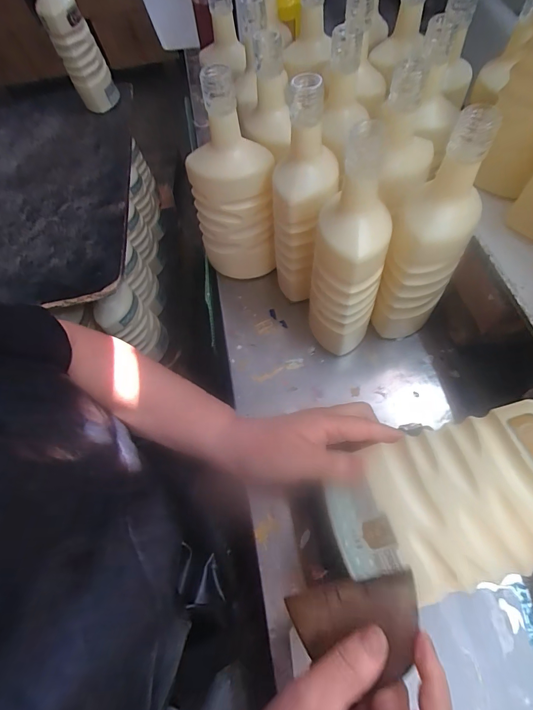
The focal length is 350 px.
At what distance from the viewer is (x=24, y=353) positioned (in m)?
0.283

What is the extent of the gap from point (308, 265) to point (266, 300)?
0.096 meters

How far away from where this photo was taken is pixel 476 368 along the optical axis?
16.26 inches

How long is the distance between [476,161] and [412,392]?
0.249 meters

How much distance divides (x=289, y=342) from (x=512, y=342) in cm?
26.0

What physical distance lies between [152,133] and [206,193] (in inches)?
53.83

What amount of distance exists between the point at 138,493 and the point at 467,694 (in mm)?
319

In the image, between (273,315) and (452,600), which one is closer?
(452,600)

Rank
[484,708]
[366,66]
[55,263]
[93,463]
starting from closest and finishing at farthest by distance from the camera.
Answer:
[93,463]
[484,708]
[366,66]
[55,263]

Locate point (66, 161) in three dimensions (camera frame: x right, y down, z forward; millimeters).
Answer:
(-379, -368, 655)

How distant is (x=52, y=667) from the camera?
0.192 metres

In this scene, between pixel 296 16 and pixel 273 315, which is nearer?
pixel 273 315

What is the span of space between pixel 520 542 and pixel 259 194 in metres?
0.381

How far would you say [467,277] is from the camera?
37.2 cm

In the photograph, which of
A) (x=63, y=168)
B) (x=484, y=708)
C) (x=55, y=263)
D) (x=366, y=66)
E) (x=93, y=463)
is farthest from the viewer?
(x=63, y=168)

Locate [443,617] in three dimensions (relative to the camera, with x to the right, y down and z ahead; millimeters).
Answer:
(160, 236, 335)

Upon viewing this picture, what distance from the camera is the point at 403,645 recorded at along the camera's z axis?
0.779 feet

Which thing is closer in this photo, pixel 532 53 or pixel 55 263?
pixel 532 53

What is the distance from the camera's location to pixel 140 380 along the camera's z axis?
34.3 centimetres

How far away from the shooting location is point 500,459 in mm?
243

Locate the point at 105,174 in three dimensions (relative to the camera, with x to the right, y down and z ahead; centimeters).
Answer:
(-28.1, -31.7, 60.4)

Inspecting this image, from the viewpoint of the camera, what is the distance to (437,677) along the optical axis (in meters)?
0.215

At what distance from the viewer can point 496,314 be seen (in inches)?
13.99
